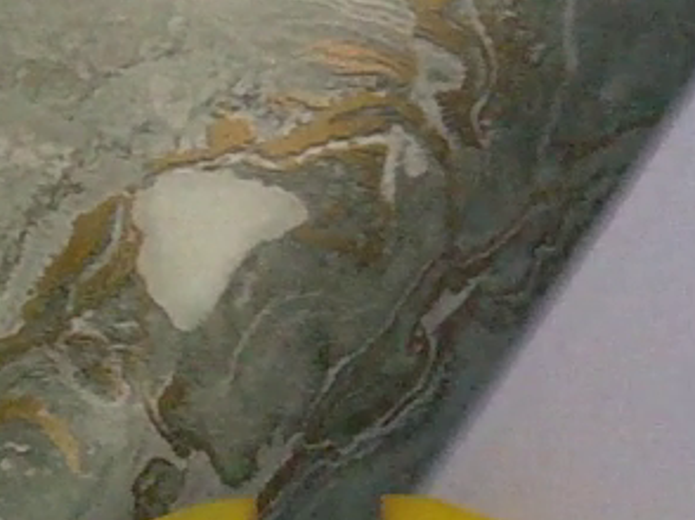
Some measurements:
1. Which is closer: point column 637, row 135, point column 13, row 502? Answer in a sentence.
Of point column 637, row 135 and point column 13, row 502, nearest the camera position is point column 13, row 502.
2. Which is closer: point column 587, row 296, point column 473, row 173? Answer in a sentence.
Of point column 587, row 296 and point column 473, row 173, nearest the camera position is point column 587, row 296.
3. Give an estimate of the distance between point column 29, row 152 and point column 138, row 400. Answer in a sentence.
Point column 29, row 152 and point column 138, row 400 are 1.3 inches apart.
